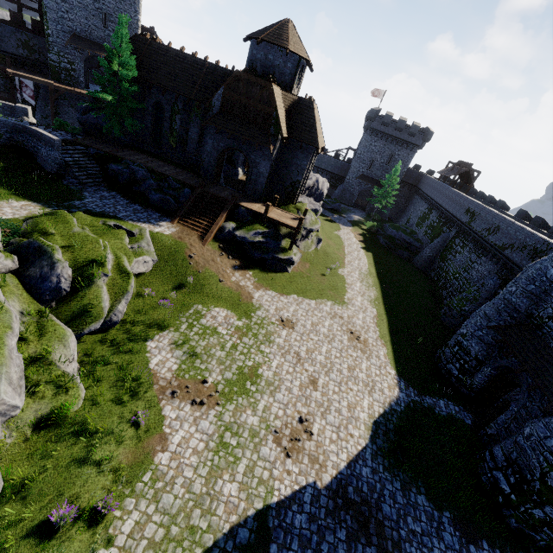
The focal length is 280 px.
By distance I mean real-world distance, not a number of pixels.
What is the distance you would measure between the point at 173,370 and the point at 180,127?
79.1 ft

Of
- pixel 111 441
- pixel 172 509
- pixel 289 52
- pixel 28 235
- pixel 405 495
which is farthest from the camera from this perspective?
pixel 289 52

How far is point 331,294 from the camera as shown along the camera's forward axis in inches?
948

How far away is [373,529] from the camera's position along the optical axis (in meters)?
10.6

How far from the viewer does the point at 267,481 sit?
10.7 metres

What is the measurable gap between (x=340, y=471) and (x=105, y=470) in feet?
29.6

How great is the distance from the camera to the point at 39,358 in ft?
34.6

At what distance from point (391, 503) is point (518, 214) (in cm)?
3367

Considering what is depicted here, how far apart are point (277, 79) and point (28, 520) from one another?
29.7 metres

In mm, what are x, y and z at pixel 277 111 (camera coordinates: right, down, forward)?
(103, -13175, 22016)

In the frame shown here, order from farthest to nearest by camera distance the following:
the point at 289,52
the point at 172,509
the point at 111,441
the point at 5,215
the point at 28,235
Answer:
the point at 289,52 → the point at 5,215 → the point at 28,235 → the point at 111,441 → the point at 172,509

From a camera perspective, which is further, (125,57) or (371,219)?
(371,219)

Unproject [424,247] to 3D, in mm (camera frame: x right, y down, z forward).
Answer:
(22426, -4381, 41844)

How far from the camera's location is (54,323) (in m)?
11.5

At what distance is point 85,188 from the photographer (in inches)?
840

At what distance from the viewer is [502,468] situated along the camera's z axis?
45.3ft

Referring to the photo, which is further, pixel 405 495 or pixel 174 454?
pixel 405 495

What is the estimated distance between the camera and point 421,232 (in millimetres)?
45312

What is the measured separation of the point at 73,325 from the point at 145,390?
4.43 m

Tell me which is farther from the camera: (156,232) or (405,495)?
(156,232)

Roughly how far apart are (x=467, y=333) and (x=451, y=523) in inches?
461

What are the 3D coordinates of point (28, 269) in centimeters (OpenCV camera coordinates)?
(-1102, -33, 1231)

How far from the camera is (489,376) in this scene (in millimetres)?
17984
